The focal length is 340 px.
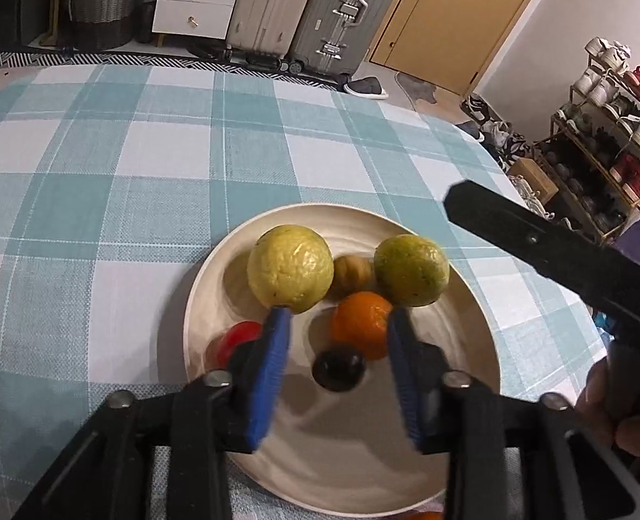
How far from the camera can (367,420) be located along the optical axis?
0.219m

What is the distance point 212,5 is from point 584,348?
1.952 m

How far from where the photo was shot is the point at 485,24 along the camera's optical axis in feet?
6.571

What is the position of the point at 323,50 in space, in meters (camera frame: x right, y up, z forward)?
(0.005, 1.163, 1.601)

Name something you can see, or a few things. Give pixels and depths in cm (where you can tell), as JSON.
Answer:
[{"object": "small red fruit", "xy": [234, 339]}, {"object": "little brownish fruit", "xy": [352, 273], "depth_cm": 26.4}, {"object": "orange", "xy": [362, 325], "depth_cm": 22.5}, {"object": "dark plum-like fruit", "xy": [339, 368]}, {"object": "checked tablecloth", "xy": [77, 193], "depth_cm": 23.5}, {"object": "big yellow-green fruit", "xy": [290, 268], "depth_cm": 20.9}]

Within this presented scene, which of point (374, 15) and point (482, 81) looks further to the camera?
point (482, 81)

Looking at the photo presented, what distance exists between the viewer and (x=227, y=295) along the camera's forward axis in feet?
0.762

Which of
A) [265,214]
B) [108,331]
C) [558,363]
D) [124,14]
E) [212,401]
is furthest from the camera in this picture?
[124,14]

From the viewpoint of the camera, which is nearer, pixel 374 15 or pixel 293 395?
pixel 293 395

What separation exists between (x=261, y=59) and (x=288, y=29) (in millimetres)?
236

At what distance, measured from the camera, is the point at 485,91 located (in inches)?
99.89

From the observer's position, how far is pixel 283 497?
0.490ft

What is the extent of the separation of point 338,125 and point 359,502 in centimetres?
42.9

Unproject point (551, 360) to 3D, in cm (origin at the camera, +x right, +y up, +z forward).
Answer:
(27.3, -12.8, 31.8)

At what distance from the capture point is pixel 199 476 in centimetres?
5.2

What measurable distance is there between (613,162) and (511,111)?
1.188 metres

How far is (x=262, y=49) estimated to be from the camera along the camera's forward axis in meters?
1.550

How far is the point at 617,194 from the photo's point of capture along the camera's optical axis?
4.587 feet
